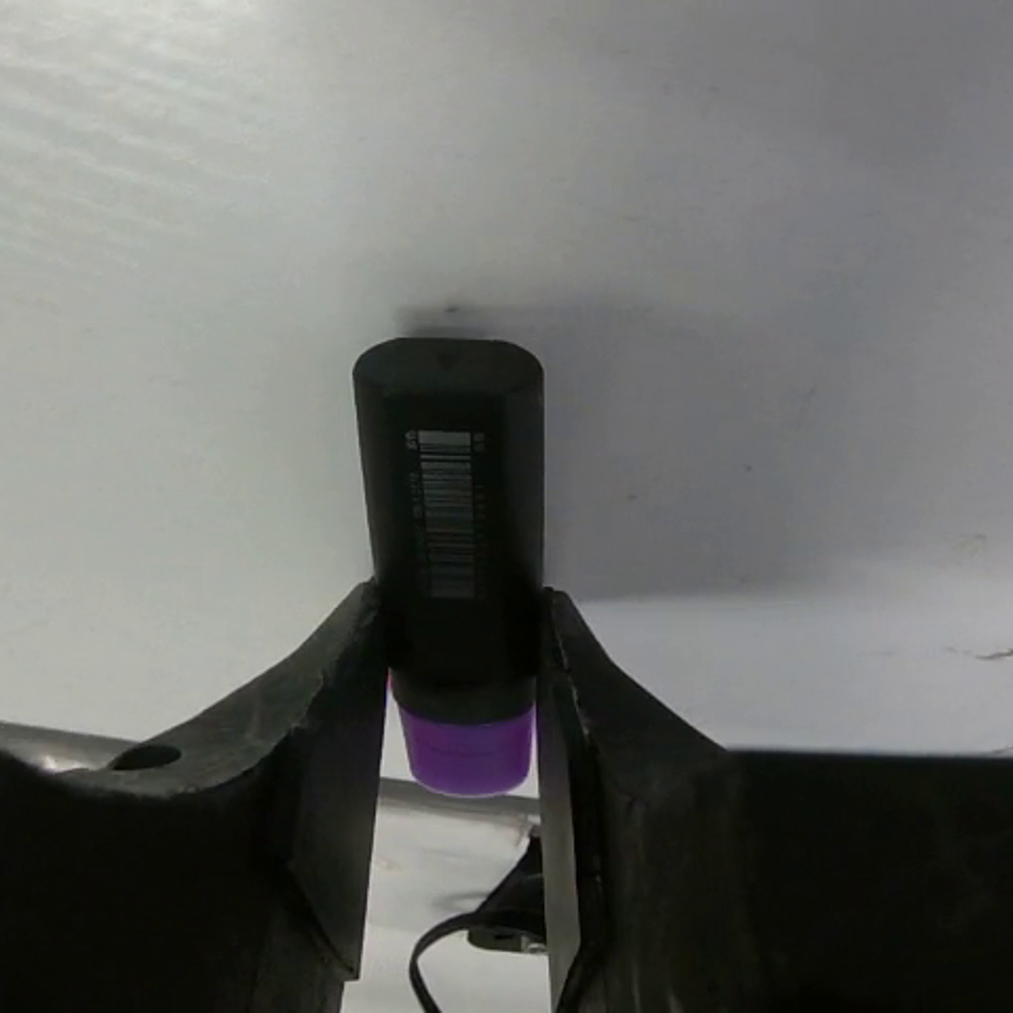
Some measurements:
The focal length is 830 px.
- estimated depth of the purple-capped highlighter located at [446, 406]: 10 centimeters.
